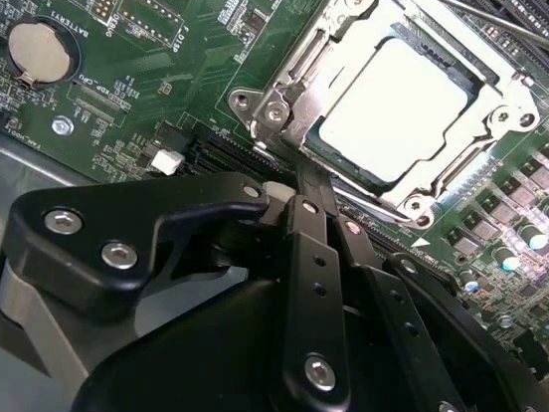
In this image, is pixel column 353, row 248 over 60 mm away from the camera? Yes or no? Yes.
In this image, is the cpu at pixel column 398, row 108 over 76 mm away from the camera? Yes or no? Yes.
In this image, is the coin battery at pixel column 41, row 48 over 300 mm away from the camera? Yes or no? No.
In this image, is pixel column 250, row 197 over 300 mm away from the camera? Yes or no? No.
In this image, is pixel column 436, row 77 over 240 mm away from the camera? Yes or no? No.
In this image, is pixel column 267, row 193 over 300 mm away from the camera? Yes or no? No.
